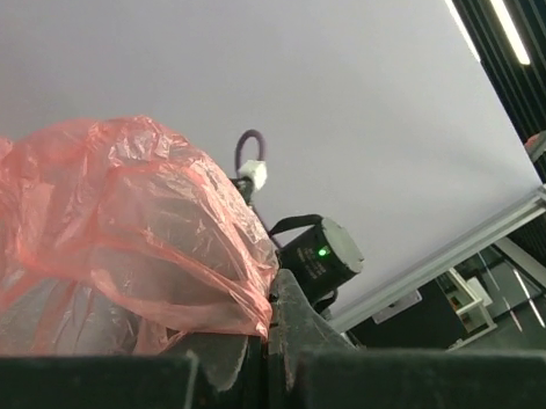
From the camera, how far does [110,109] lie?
2.679 ft

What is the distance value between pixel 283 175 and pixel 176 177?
0.74 meters

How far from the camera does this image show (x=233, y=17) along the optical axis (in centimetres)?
78.6

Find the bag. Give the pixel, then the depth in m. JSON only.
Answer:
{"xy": [48, 239], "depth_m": 0.133}

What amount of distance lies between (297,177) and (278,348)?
2.600ft

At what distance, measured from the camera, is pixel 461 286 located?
5.62 m

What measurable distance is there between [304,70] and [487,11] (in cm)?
315.1

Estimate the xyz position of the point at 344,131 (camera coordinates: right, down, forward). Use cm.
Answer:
(12.2, -12.4, 85.0)

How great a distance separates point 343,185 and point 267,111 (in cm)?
18.6

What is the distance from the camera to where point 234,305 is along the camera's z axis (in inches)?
4.03

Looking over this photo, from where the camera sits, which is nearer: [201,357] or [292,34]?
[201,357]

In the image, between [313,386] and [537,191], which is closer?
[313,386]

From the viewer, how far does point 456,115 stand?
0.85 meters

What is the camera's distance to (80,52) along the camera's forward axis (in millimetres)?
788

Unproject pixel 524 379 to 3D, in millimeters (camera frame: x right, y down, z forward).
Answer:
(17, 12, 33)

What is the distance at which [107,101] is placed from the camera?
812 millimetres

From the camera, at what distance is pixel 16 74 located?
2.599 ft

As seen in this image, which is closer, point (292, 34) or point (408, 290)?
point (292, 34)
